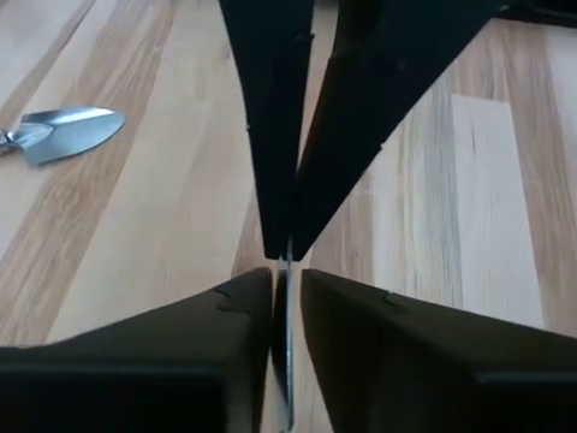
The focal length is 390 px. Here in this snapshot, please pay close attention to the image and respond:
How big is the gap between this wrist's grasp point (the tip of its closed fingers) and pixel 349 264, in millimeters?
128

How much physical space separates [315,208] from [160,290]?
151mm

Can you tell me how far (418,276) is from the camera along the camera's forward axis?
0.23 m

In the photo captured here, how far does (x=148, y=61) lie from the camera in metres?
0.30

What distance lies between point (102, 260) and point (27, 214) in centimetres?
6.1

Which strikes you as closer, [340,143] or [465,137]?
[340,143]

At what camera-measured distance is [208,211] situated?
0.790ft

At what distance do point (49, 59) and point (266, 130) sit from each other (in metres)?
0.30

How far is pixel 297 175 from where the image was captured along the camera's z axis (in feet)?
0.31

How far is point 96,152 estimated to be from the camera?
0.834ft

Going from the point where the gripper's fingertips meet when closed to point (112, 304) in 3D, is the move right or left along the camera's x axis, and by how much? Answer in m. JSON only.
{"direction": "left", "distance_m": 0.096}

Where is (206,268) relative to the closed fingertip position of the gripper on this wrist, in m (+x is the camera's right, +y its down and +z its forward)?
(-0.047, 0.011, 0.113)

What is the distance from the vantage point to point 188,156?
0.26m

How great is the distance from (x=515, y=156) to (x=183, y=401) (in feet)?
0.99

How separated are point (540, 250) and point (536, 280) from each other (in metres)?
0.02

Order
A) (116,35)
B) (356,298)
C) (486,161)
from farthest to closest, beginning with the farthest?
(116,35)
(486,161)
(356,298)

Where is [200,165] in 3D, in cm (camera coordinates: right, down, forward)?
(-5.9, -3.4, 25.7)

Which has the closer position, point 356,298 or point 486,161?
point 356,298

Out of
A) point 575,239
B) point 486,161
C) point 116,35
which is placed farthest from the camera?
point 116,35

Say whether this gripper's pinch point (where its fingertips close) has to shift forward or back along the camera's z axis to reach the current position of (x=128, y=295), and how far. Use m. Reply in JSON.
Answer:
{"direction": "forward", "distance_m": 0.100}

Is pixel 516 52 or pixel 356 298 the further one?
pixel 516 52

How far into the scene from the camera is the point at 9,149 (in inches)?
9.63

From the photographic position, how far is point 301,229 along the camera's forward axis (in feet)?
0.31

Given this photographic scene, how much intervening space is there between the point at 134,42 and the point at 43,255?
191 millimetres

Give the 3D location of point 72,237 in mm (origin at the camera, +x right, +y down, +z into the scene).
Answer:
(-129, 13, 223)

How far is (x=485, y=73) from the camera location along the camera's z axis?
1.060ft

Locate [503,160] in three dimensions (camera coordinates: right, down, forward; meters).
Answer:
(0.145, -0.038, 0.281)
